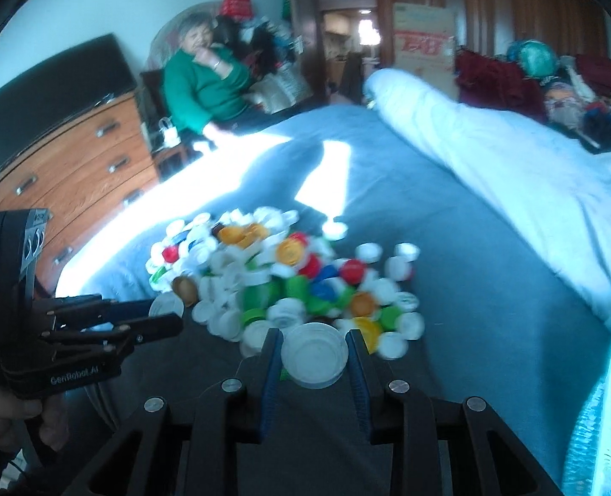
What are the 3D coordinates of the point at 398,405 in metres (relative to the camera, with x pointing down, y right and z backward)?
(0.047, 0.028, -0.064)

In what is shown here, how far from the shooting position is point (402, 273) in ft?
1.024

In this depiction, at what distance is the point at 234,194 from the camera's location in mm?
529

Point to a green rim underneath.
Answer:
[284,375]

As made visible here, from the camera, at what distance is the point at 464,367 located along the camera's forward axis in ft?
0.734

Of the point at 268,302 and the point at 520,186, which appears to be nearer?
the point at 268,302

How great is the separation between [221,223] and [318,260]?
0.156 metres

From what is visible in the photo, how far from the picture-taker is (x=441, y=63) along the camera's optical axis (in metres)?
1.117

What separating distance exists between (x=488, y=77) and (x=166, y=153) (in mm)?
1815

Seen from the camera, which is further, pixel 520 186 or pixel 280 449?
pixel 520 186

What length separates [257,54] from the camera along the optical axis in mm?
1444

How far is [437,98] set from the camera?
756 millimetres

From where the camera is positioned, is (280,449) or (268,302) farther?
(268,302)

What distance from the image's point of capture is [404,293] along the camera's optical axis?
0.960 ft

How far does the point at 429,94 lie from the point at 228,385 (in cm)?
104.5

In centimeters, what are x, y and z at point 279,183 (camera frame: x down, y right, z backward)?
(-13.8, -5.5, -54.9)

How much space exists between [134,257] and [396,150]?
711mm

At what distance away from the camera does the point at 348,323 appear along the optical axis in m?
0.244
